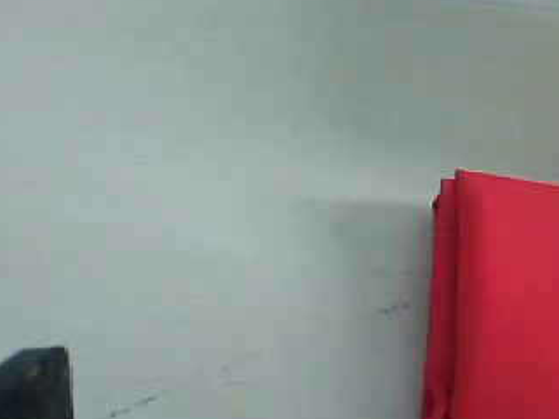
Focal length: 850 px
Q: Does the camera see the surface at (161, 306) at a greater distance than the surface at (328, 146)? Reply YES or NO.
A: NO.
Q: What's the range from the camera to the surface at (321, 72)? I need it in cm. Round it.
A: 56 cm.
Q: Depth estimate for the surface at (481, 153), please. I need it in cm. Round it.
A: 49 cm.
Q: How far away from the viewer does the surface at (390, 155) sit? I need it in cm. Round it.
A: 49 cm.
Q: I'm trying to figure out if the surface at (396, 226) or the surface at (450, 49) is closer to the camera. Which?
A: The surface at (396, 226).
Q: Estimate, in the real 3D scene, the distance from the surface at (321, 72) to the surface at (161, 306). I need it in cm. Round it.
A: 24 cm.
